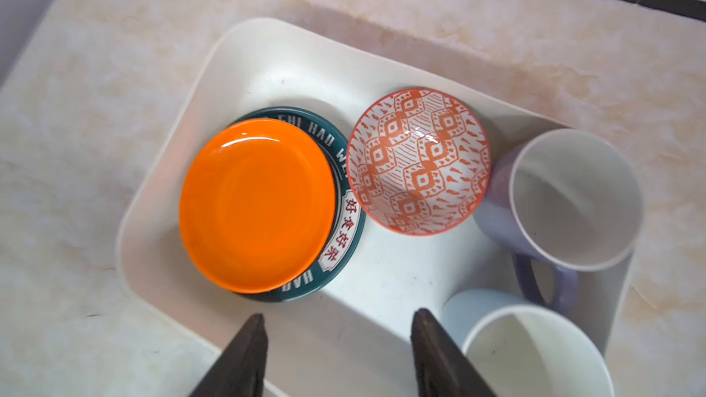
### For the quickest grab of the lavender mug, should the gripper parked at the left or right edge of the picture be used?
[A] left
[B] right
B

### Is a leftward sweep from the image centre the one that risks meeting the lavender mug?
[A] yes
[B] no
B

